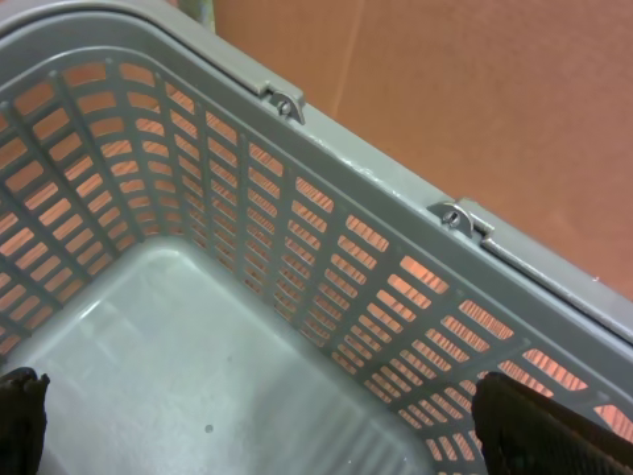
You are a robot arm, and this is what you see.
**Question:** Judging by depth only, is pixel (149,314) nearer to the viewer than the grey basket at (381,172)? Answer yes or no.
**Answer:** No.

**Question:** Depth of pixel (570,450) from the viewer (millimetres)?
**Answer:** Approximately 74mm.

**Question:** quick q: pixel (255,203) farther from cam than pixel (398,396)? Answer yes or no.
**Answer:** No.

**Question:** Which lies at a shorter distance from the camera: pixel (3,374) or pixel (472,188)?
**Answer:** I'd say pixel (3,374).

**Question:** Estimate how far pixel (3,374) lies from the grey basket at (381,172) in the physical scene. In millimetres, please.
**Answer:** Looks like 397mm.

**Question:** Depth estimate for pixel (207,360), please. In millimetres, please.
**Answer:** Its depth is about 411mm.

